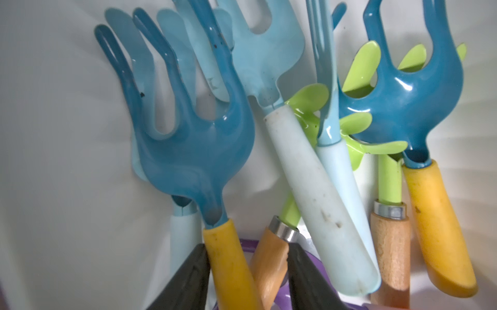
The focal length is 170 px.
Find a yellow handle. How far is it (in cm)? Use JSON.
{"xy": [237, 293], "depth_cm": 8.0}
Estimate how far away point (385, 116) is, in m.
0.114
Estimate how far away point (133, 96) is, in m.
0.104
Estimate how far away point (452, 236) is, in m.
0.117
